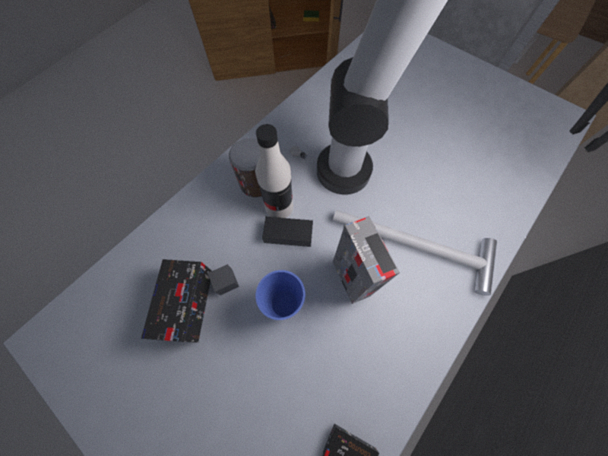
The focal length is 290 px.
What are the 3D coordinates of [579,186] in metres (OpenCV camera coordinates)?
(1.521, -0.229, 1.578)

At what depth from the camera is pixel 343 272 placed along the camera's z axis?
0.507 meters

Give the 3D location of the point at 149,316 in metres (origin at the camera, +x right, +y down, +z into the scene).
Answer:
(-0.251, 0.144, 0.464)

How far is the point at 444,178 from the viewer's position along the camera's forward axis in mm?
645

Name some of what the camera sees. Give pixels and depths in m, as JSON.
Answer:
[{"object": "hammer", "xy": [441, 251], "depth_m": 0.553}, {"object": "box", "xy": [178, 302], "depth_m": 0.473}, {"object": "cup", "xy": [280, 295], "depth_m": 0.540}]

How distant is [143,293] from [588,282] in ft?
4.106

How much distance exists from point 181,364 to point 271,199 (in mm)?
330

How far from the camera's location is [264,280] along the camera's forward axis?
454 millimetres

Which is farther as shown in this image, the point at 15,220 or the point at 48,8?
the point at 48,8

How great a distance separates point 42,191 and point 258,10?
154.1 centimetres

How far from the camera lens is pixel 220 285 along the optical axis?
51.3cm

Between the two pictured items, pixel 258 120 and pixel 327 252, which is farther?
pixel 258 120

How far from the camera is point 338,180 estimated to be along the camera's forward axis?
1.976ft

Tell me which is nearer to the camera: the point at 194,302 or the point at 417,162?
the point at 194,302

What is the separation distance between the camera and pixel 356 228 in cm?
39.8

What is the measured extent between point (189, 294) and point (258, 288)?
0.416 ft

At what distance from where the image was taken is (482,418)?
35.38 inches

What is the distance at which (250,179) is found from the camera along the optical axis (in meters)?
0.557
